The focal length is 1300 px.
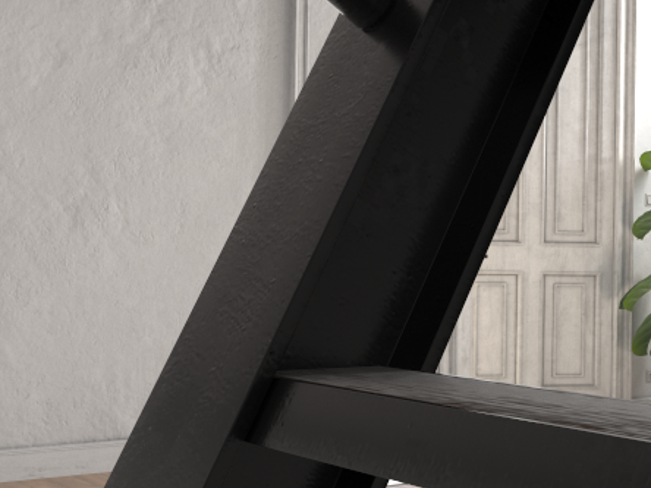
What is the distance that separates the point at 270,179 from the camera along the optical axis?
0.59m

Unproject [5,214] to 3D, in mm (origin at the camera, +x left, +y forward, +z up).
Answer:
(1362, 5722, 126)

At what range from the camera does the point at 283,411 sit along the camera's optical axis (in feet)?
1.64

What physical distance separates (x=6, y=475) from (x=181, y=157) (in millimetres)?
1614

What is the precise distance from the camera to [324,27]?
259 inches

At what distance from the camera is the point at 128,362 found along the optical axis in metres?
6.02

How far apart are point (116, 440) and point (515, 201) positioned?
2855 mm

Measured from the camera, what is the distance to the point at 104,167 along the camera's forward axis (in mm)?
5961

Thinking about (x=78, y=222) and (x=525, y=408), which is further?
(x=78, y=222)

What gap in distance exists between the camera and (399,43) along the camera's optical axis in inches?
22.0

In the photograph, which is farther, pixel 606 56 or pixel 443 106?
pixel 606 56

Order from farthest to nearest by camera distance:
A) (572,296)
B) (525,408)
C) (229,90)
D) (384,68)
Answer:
(572,296) → (229,90) → (384,68) → (525,408)

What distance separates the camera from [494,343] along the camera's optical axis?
24.9 ft

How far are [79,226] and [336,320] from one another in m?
5.45

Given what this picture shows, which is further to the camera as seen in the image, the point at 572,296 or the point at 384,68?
the point at 572,296

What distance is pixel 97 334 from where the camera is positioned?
595cm

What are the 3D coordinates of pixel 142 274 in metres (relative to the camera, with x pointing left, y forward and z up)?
(0.83, 6.06, -0.14)

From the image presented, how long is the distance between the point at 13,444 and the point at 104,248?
94 cm

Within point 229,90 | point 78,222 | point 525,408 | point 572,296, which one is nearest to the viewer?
point 525,408

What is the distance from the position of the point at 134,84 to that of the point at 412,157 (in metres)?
5.57

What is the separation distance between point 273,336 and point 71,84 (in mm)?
5519

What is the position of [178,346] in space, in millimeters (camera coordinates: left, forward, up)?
(64, 575, -45)

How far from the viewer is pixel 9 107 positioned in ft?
18.8
